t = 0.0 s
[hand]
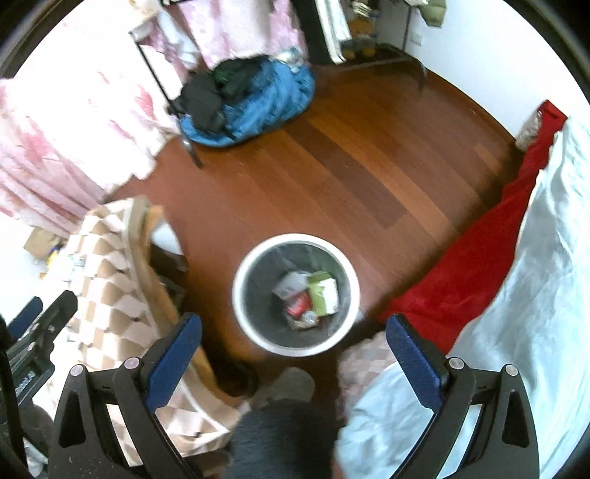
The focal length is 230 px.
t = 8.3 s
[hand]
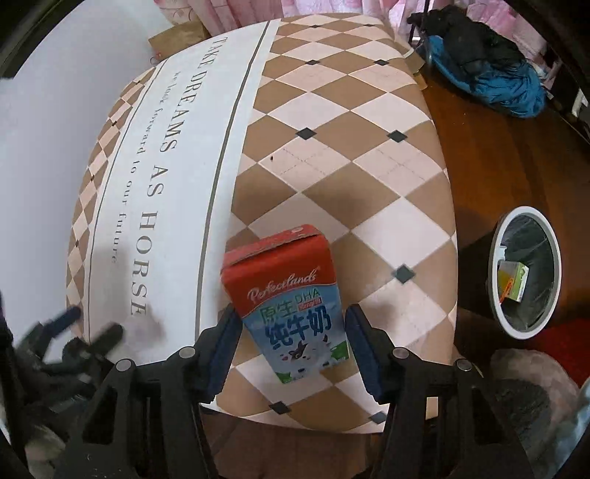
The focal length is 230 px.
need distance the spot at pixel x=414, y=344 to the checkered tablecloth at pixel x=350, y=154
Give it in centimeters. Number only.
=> 15.4
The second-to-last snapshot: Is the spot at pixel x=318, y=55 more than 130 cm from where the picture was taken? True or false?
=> false
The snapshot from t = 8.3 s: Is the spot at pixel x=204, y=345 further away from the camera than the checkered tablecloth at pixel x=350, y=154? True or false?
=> false
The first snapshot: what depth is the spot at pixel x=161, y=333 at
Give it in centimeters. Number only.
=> 36.0
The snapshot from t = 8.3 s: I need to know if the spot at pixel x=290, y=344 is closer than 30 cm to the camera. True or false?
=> true
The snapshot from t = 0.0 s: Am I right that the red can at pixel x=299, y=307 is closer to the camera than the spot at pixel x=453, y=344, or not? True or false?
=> false
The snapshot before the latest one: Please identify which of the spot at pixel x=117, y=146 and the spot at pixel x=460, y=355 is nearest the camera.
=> spot at pixel x=460, y=355
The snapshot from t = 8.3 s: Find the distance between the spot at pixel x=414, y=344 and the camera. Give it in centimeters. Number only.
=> 13.7
